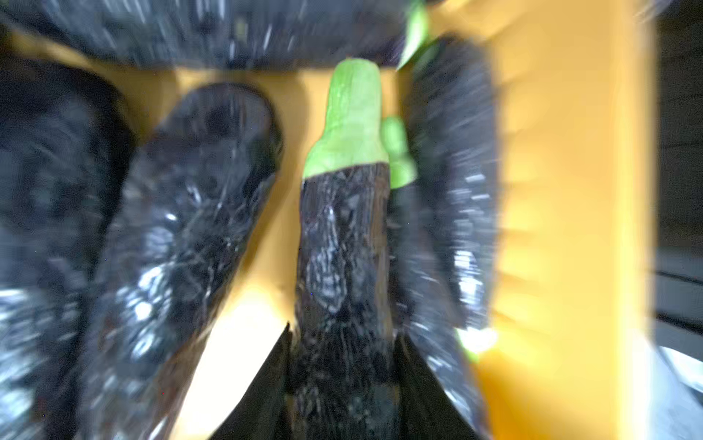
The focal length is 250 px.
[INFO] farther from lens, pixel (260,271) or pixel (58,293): Pixel (260,271)
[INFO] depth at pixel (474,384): 10.9 centimetres
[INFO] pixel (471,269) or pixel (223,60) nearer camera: Pixel (223,60)
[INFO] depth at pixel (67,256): 6.8 centimetres
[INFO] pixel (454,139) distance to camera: 10.7 centimetres
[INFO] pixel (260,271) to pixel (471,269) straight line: 9.9 centimetres
